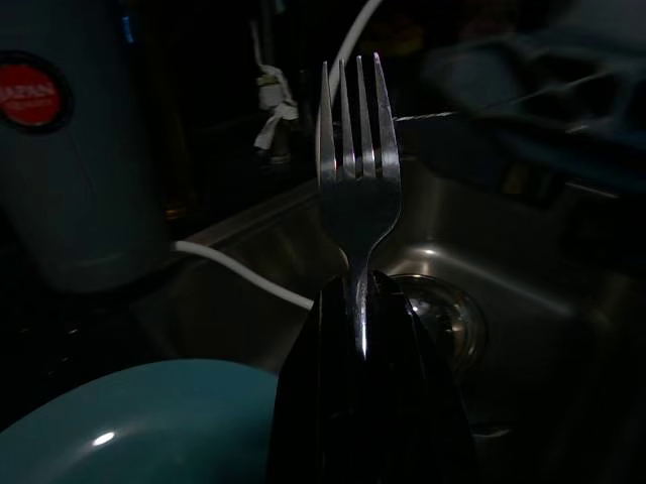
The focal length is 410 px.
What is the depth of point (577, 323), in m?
0.53
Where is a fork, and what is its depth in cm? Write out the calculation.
Location: (359, 191)
Edge pixels: (321, 205), (400, 205)
Size in the image = 400 − 321 = 79 px
Real size ≈ 2.1 cm
Depth = focal length × real size ÷ size in the image = 410 × 2.1 ÷ 79 = 10.9 cm
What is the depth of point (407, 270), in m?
0.61
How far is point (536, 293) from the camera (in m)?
0.57
